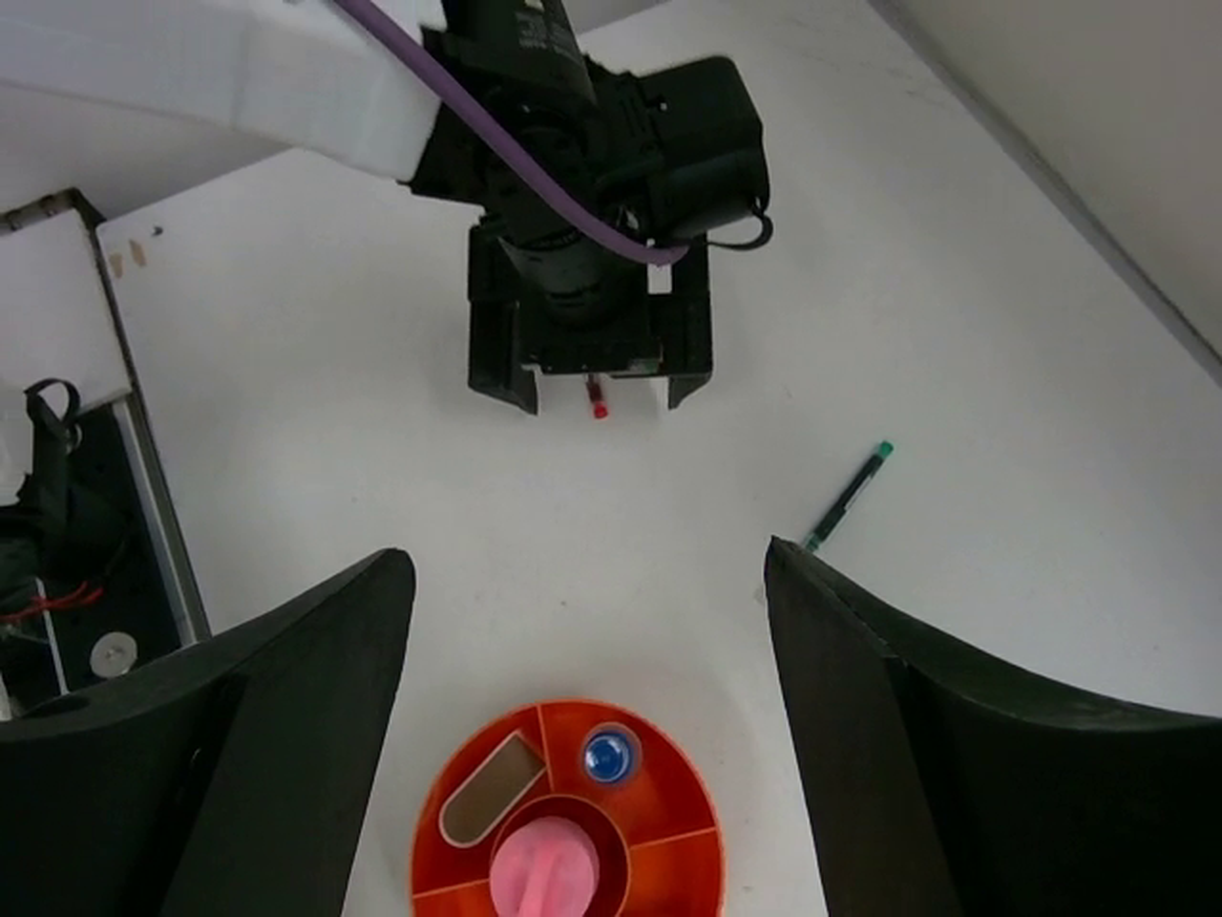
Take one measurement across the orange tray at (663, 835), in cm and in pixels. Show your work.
True size: about 14.2 cm
Edge pixels: (424, 808), (711, 808)
Apparent size = 711 - 424 = 287 px
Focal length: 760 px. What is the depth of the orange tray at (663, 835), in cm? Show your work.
Distance = focal length * true size / apparent size = 760 * 14.2 / 287 = 37.6 cm
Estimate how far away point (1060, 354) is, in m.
0.539
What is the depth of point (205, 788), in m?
0.075
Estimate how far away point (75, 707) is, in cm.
7.4
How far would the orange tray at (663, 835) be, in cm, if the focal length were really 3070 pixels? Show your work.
Distance = focal length * true size / apparent size = 3070 * 14.2 / 287 = 151.9 cm
